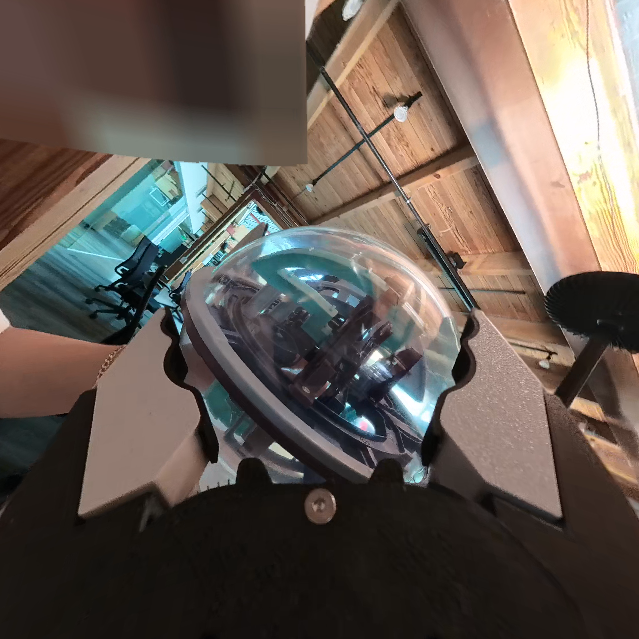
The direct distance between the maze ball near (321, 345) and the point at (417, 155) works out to 3.37 m.
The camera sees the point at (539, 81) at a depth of 1.34 m.
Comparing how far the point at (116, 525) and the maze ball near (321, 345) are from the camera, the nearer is the point at (116, 525).
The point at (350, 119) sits 3.05 m from the camera.
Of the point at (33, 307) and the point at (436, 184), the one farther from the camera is the point at (436, 184).
